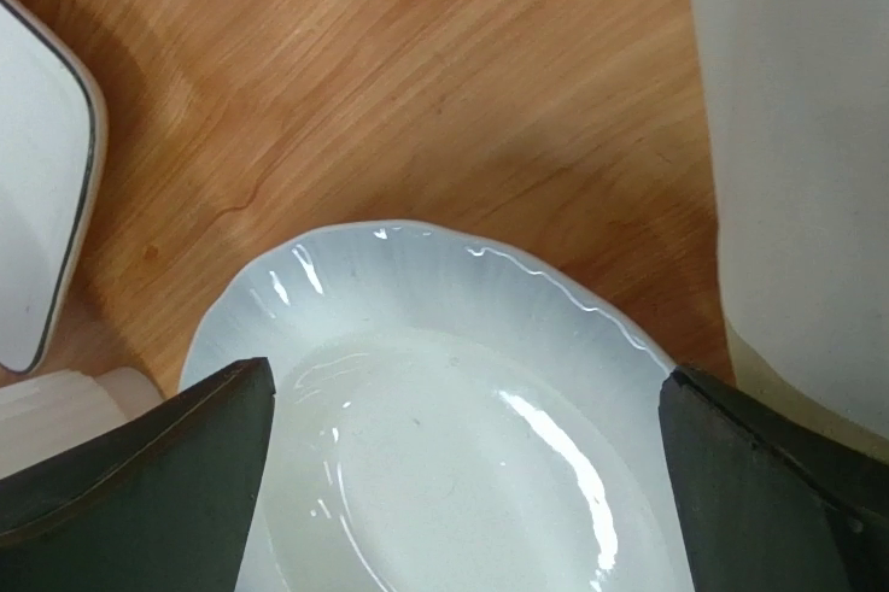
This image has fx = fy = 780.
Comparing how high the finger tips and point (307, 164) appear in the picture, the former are lower.
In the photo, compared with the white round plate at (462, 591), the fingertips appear higher.
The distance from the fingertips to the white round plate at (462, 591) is 6.0 inches.
